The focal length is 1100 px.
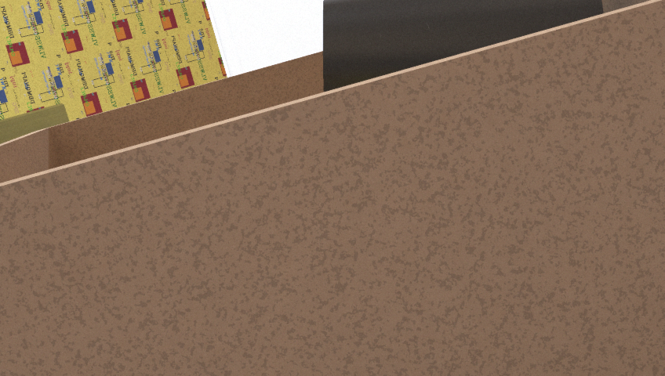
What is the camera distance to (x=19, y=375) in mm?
164

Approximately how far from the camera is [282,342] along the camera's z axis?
16.7cm

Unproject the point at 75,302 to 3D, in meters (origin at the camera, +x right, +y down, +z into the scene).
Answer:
(-0.038, 0.017, 0.164)

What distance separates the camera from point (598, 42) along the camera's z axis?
0.17 metres

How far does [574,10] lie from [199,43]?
4.24m

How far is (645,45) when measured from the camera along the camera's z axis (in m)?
0.17

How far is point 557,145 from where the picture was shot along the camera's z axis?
0.545 feet

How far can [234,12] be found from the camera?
7.356 feet

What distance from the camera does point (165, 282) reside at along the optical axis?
164 millimetres

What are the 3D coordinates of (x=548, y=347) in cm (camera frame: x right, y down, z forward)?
(3.3, 2.5, 17.0)

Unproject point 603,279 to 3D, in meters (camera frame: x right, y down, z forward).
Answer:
(0.042, 0.014, 0.169)

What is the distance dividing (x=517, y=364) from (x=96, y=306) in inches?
2.55

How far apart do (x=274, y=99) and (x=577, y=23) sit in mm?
374

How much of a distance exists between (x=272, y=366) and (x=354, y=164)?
3.3 cm

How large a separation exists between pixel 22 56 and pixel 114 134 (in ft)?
11.70

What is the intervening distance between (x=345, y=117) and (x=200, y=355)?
1.65 inches

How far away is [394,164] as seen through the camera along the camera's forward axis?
16.5 centimetres

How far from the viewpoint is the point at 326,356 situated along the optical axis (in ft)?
0.55
